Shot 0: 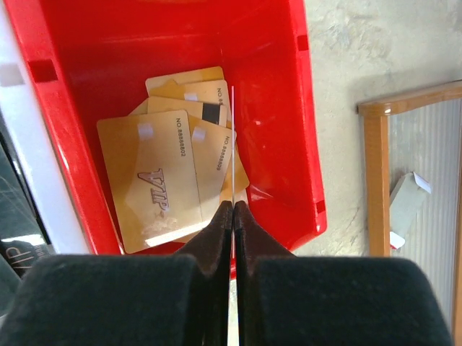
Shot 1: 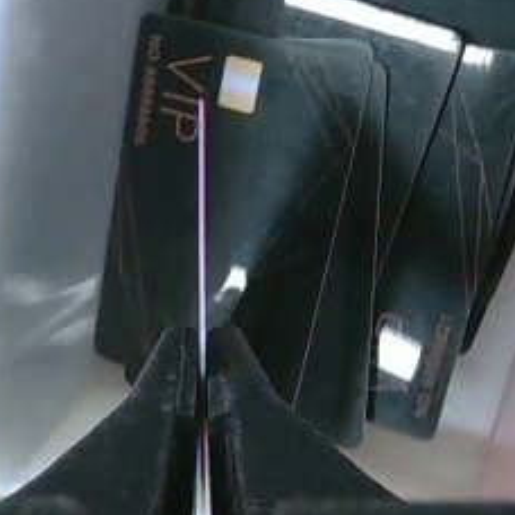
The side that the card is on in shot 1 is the right.
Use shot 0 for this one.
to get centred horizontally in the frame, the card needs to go right.
